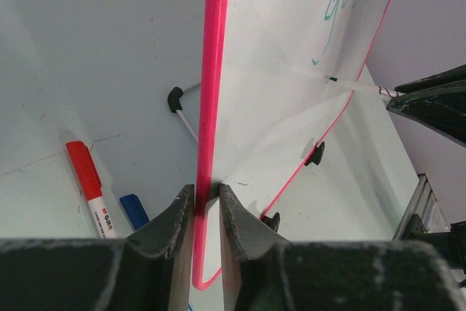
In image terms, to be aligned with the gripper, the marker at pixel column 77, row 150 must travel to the right.
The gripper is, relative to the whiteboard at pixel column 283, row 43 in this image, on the left.
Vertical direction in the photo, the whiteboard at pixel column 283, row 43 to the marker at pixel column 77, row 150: down.
